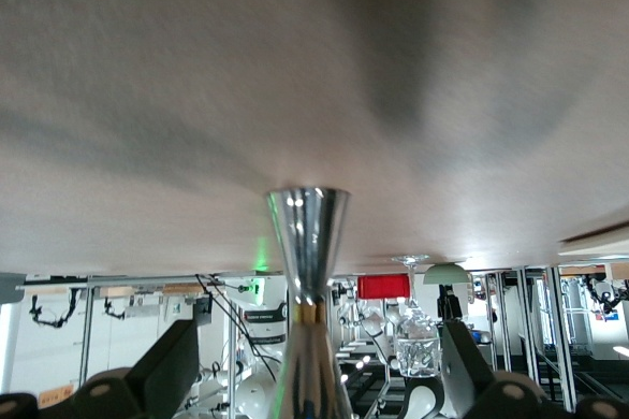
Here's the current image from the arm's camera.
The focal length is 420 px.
hand lateral shift for the jigger: left: 0.3 cm
the jigger camera depth: 16.0 cm
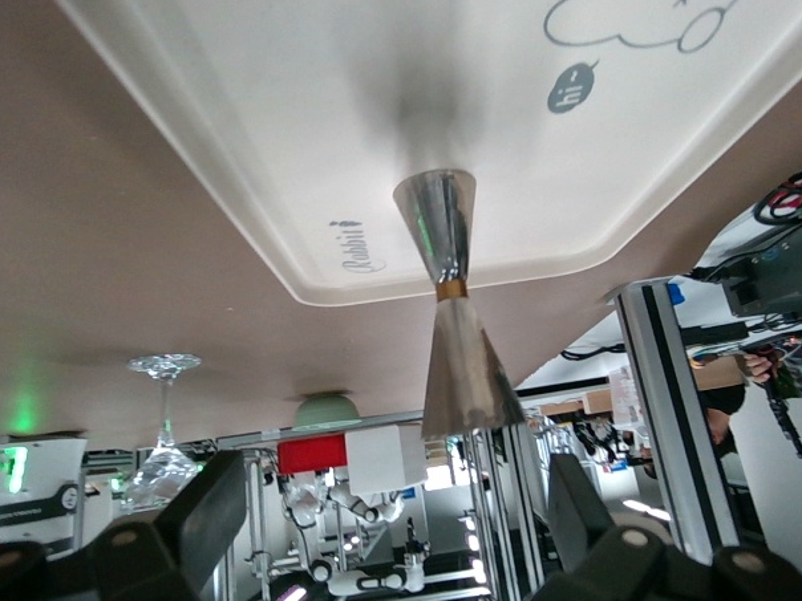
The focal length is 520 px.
hand lateral shift for the steel double-cone jigger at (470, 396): right: 2.7 cm
the steel double-cone jigger camera depth: 20.5 cm
